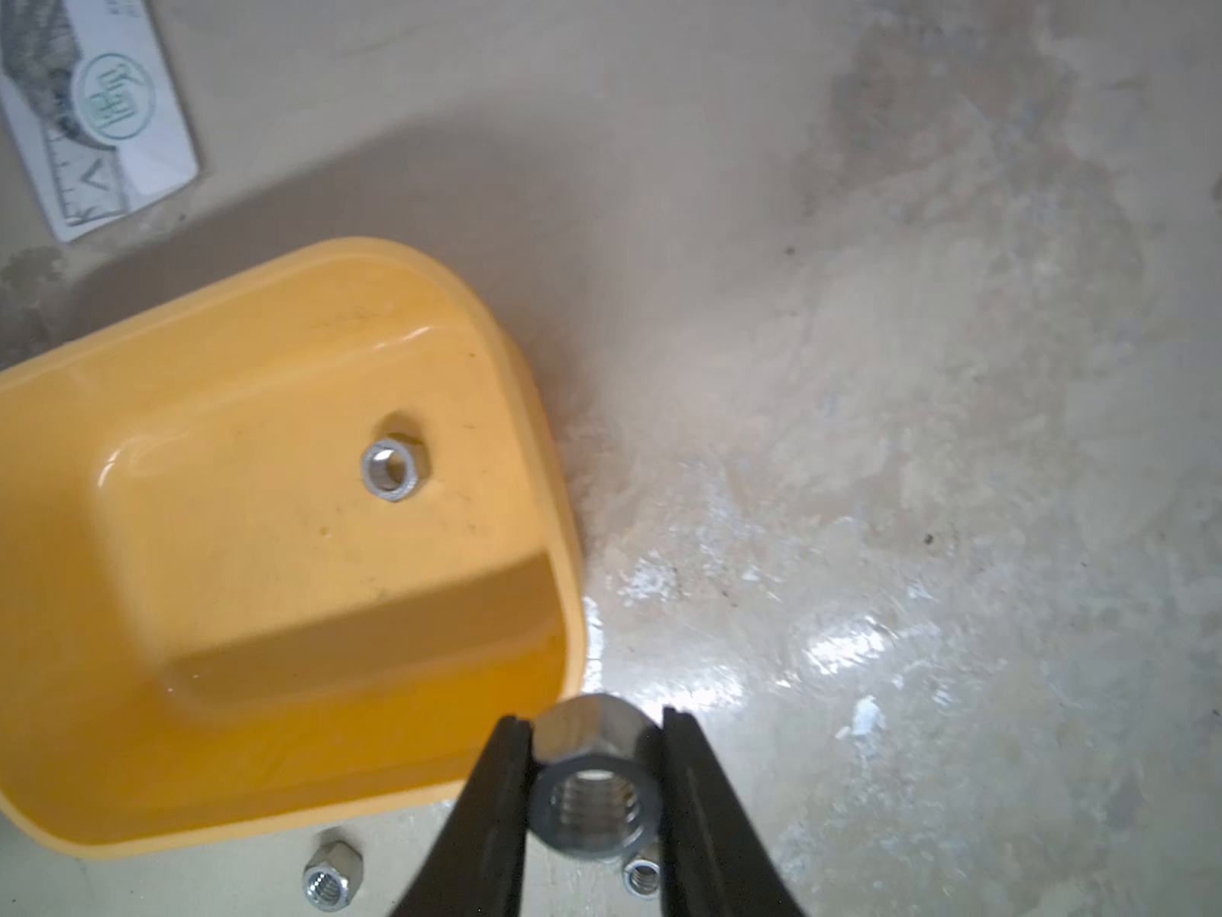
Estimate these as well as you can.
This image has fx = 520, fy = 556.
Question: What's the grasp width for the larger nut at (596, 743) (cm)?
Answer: 1.9 centimetres.

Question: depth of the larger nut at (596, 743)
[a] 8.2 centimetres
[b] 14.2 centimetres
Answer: a

